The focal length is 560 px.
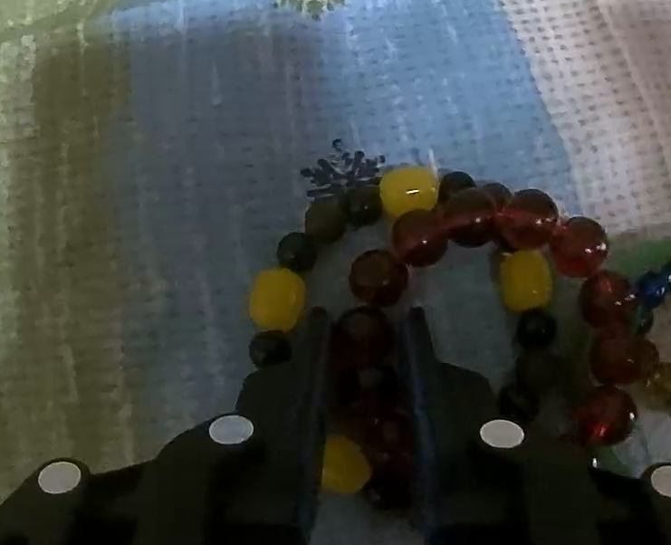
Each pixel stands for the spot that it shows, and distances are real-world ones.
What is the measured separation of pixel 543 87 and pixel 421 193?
51mm

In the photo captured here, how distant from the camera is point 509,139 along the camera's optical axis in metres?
0.135

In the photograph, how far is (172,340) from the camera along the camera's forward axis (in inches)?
4.80

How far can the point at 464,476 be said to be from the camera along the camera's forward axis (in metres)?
0.075

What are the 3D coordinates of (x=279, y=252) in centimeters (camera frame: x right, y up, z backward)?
(-1.3, 0.5, -12.7)

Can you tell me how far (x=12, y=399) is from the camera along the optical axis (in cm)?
11.4

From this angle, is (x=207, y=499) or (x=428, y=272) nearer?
(x=207, y=499)

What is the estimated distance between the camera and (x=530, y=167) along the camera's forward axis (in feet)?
0.438

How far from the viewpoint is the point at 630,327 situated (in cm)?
11.0

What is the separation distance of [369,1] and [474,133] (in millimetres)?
50

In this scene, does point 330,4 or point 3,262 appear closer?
point 3,262

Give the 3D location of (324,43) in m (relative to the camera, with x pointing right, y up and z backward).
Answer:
(-0.003, 0.061, -0.141)

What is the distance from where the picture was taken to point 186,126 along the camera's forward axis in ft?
0.439

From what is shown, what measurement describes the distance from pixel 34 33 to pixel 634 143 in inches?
7.04

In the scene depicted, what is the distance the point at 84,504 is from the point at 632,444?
11.7 centimetres

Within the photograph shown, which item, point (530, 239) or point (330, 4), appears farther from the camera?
point (330, 4)

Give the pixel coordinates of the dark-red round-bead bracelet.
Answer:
(474,218)

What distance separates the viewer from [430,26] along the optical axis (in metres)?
0.143
